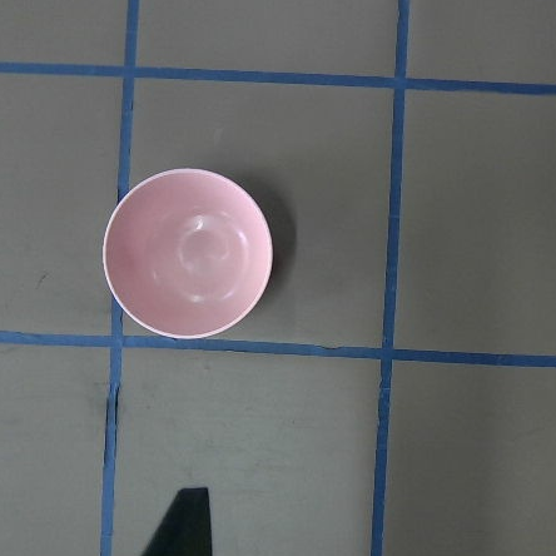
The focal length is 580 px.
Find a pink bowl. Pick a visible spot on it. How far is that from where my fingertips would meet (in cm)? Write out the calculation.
Where the fingertips would meet: at (382, 499), depth: about 16.0 cm
Pink bowl: at (188, 248), depth: about 50.9 cm
Forward = object depth - fingertip depth = 50.9 - 16.0 = 34.9 cm
Right of the fingertips: about -14.5 cm
Down from the fingertips: about -9.3 cm
Straight-line distance = sqrt(forward^2 + right^2 + down^2) = sqrt(34.9^2 + (-14.5)^2 + (-9.3)^2) = 38.9 cm
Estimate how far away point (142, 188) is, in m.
0.464
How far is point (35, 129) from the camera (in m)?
0.517
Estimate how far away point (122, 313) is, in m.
0.517
